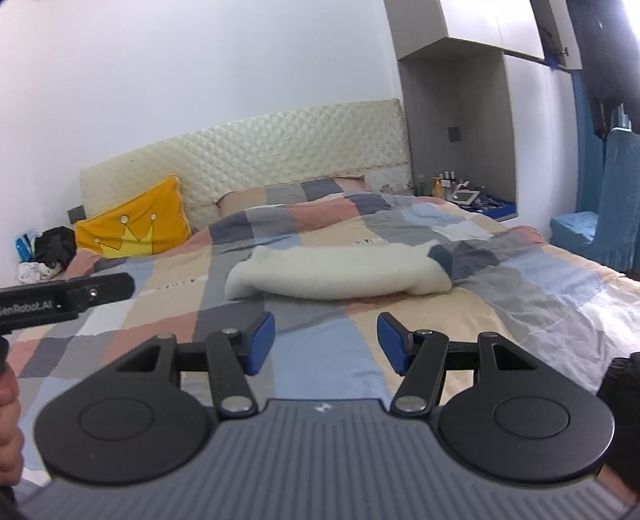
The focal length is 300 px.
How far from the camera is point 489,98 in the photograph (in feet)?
4.063

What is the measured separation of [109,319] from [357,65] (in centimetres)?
161.4

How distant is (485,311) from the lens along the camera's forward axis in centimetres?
46.4

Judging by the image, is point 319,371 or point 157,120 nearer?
point 319,371

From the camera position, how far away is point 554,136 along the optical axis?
4.050 feet

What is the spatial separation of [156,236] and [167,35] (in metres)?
1.104

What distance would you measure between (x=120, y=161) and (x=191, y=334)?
3.831ft

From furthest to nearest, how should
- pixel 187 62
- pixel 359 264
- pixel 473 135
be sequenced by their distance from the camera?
pixel 473 135 → pixel 187 62 → pixel 359 264

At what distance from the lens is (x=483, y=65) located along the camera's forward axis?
1171mm

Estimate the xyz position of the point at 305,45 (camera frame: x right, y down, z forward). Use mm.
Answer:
(-108, -1078, 1313)

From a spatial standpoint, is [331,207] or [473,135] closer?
[331,207]

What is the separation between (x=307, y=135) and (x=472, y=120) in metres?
0.940

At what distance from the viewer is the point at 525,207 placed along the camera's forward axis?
130.1 centimetres

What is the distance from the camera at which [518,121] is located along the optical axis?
1152 mm

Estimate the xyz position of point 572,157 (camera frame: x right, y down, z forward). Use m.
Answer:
(1.552, -0.567, 1.314)

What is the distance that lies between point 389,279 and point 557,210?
153.3cm

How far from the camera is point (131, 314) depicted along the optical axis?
0.678 m

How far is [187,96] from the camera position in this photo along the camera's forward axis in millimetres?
1266

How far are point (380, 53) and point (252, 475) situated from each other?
1.804 metres

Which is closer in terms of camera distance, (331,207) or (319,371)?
(319,371)

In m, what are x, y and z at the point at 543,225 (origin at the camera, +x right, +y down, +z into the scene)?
(1.248, -0.122, 1.366)

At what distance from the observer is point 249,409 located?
0.055 m

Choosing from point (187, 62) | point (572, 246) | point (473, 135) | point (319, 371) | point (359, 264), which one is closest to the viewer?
point (319, 371)
